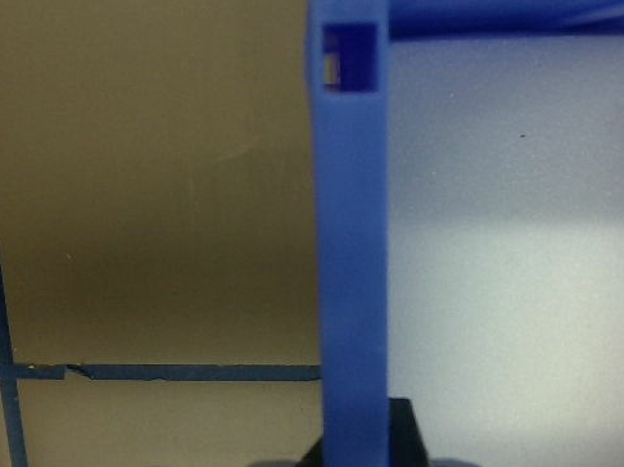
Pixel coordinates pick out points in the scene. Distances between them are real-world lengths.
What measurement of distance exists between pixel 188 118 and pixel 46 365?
0.168 m

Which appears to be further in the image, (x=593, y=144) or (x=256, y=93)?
(x=256, y=93)

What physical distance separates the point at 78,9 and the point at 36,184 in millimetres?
96

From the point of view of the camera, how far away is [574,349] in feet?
0.828

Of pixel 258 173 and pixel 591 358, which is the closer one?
pixel 591 358

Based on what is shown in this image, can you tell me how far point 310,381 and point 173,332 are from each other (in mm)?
83

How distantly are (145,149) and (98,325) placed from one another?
10.6 cm

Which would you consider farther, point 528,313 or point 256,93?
point 256,93

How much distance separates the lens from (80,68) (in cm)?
31.3

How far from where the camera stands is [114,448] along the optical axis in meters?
0.363

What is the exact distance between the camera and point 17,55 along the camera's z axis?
1.029 feet

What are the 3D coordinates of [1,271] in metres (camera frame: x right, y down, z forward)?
(-0.175, 0.021, 0.341)

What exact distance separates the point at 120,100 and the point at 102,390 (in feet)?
0.554

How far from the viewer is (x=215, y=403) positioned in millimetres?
352

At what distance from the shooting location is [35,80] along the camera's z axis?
316mm

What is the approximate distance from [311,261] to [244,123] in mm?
83

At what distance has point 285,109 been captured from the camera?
1.023 ft

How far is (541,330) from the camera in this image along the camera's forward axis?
9.90 inches

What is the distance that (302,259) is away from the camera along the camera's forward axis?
33.0 cm

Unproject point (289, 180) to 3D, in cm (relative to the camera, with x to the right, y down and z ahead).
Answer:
(-1.2, -2.9, 32.0)

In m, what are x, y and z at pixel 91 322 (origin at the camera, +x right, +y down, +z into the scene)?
(-0.126, 0.051, 0.345)
